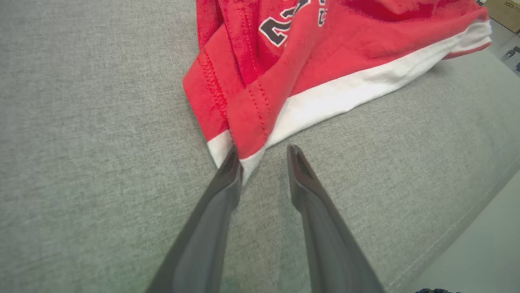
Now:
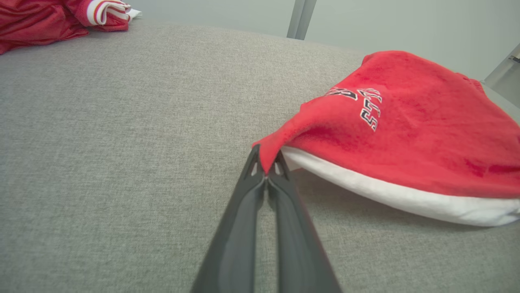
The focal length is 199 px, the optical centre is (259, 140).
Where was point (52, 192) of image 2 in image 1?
out of view
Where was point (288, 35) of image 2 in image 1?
out of view
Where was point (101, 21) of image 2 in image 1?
out of view
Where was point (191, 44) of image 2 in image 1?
out of view
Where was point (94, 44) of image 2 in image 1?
out of view
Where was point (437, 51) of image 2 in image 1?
out of view
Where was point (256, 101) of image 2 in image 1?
[57, 17]
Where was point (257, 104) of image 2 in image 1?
[57, 21]
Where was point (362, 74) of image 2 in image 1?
out of view
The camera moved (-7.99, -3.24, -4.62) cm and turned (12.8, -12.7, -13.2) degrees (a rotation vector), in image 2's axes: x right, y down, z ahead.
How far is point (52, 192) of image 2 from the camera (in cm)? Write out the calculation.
In image 1: out of view, so can't triangulate
Depth by eye ≈ 12.1 cm
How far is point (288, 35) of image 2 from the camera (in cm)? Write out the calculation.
In image 1: out of view, so can't triangulate
Depth by eye ≈ 68.3 cm
